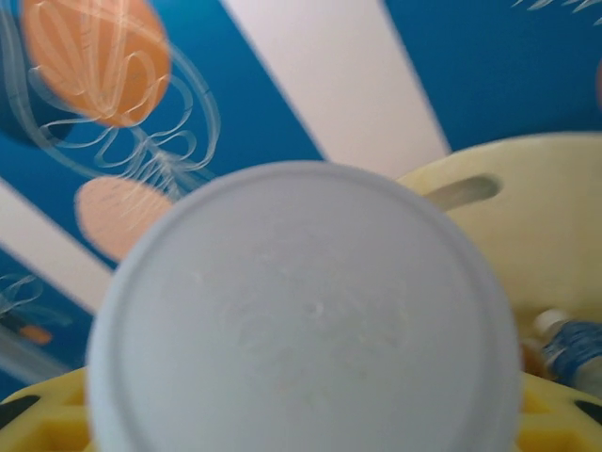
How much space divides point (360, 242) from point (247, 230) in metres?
0.02

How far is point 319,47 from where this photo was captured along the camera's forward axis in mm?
362

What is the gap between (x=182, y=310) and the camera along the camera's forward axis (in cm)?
6.4

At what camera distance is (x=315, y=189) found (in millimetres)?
79

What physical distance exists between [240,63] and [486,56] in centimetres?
24.3

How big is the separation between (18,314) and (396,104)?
79.4 centimetres

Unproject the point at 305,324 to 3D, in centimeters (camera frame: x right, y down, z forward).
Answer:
(0.1, 1.7, 6.3)

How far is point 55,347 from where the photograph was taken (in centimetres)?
78.0

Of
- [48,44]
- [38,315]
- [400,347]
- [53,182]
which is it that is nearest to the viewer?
[400,347]

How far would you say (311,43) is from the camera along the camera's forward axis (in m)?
0.36

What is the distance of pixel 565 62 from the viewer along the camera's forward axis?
346 millimetres

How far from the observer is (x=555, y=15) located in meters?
0.32

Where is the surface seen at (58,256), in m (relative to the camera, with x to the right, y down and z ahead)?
(-0.395, 0.050, 0.602)

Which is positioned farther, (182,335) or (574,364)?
(574,364)

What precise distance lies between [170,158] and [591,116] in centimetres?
46.8

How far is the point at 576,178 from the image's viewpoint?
269mm

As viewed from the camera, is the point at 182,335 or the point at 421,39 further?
the point at 421,39
